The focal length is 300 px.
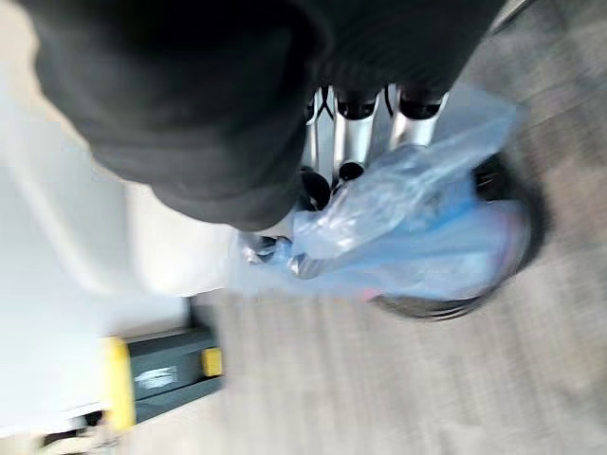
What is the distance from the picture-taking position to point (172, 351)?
1.267 meters

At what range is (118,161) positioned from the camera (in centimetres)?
6.5

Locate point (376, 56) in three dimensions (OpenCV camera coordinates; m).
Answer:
(0.018, -0.039, 0.063)

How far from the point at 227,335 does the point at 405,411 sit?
0.765 meters

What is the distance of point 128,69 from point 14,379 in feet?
4.959

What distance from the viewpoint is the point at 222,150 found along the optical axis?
0.060 m

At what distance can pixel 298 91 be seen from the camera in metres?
0.065

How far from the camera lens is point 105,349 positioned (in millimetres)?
1227

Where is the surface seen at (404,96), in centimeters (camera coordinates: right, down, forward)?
(3.5, -4.5, 9.4)

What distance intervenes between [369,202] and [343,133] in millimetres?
29

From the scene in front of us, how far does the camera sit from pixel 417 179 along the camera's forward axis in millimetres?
120

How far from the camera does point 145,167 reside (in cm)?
6.5

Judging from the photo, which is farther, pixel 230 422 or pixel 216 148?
pixel 230 422

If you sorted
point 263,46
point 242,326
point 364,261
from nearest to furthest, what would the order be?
point 263,46
point 364,261
point 242,326

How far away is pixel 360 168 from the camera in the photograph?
125 millimetres

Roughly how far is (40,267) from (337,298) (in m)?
1.103

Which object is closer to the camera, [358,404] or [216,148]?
[216,148]
